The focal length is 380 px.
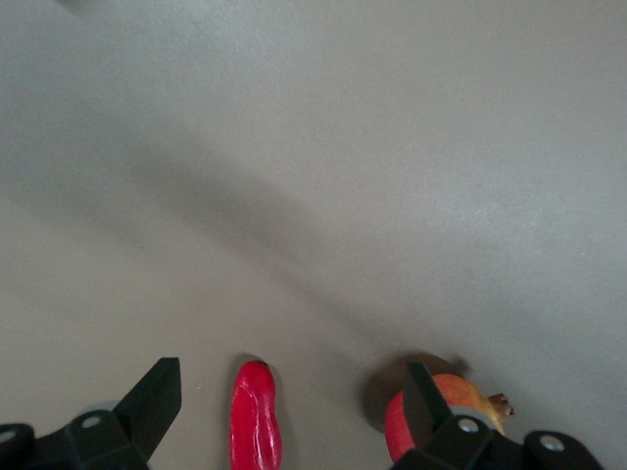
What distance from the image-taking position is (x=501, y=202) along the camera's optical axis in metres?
0.25

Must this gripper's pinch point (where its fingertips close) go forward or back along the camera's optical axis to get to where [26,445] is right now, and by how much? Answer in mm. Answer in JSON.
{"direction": "back", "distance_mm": 67}

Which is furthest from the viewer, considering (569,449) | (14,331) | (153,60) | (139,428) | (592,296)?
(14,331)

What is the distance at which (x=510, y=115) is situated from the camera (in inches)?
9.43

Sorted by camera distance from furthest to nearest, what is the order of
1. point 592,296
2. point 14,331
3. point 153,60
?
point 14,331 → point 592,296 → point 153,60

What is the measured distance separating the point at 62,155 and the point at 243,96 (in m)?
0.13

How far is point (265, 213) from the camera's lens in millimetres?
259

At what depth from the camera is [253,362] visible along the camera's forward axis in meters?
0.28

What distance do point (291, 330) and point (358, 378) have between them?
63 millimetres

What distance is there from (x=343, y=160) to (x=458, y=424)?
179 mm

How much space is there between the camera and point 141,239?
10.51 inches

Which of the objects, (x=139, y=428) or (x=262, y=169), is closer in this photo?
(x=139, y=428)

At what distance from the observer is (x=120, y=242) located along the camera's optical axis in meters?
0.27

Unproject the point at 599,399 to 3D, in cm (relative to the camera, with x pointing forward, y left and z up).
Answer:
(28.6, -21.5, -12.2)

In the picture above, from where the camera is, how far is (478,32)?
22.9 cm

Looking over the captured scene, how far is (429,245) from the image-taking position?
26.1cm

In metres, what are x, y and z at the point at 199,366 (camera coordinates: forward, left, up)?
(0.290, 0.090, -0.098)

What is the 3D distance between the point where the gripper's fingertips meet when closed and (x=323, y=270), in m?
0.11

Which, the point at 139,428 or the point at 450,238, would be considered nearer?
the point at 139,428

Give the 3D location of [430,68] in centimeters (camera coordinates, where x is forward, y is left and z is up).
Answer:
(23.4, -7.1, 10.6)

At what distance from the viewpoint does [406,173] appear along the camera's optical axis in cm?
25.0

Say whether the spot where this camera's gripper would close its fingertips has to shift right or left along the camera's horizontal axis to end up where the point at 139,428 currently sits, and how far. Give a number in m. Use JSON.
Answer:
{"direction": "left", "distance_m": 0.045}

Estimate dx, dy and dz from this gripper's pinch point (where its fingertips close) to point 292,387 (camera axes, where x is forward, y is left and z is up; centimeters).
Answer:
(12.7, 0.8, -5.2)

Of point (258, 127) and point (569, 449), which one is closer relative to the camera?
point (569, 449)

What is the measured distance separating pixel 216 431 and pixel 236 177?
0.671ft

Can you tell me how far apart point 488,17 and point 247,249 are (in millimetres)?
211

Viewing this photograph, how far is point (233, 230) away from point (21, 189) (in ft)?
0.49
